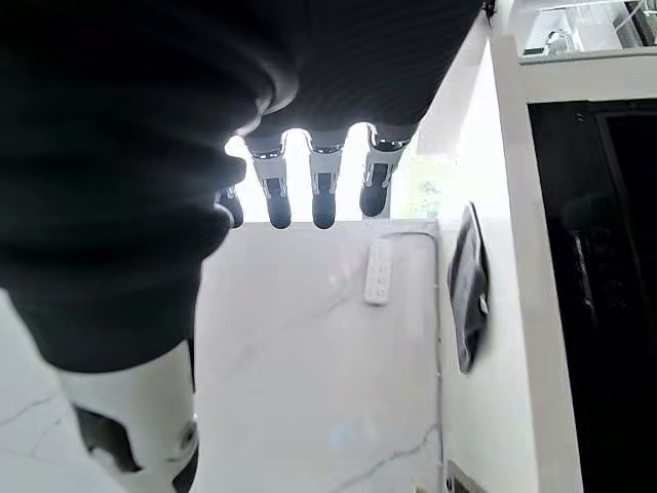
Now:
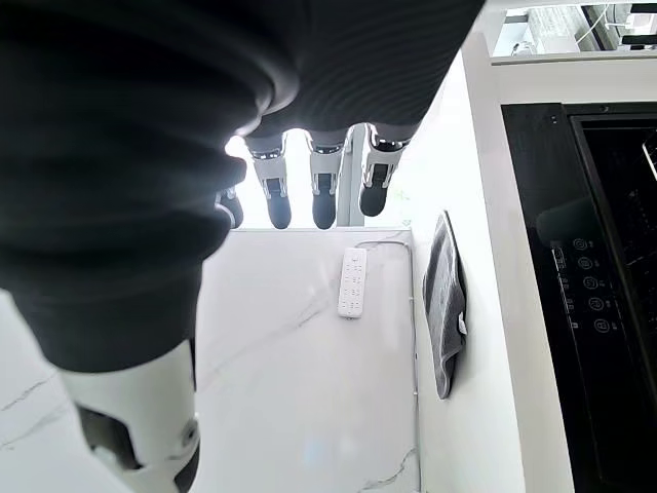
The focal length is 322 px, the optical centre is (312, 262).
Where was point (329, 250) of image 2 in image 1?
[353, 242]
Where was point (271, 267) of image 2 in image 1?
[298, 256]
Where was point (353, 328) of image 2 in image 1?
[378, 314]
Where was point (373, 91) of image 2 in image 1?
on the gripper
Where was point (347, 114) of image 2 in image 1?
on the gripper
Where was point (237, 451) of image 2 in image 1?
[267, 428]
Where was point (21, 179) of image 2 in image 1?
on the gripper
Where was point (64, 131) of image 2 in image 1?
on the gripper
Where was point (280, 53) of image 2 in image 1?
on the gripper
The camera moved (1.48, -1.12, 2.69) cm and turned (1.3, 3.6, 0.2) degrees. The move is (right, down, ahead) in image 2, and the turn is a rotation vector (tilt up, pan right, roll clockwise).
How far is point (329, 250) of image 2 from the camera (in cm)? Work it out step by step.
Same point in image 1: (353, 242)
Lens distortion: small
Without the rotation = (353, 242) rotated by (-1.3, -3.6, -0.2) degrees = (332, 249)
Parallax in x = 332 − 329 = 3 px, too small to triangulate
Depth ≈ 92.3 cm
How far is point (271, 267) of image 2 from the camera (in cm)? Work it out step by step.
Same point in image 1: (298, 256)
Lens distortion: small
Without the rotation = (298, 256) rotated by (-1.3, -3.6, -0.2) degrees = (278, 263)
Parallax in x = 278 − 271 = 7 px, too small to triangulate
Depth ≈ 93.1 cm
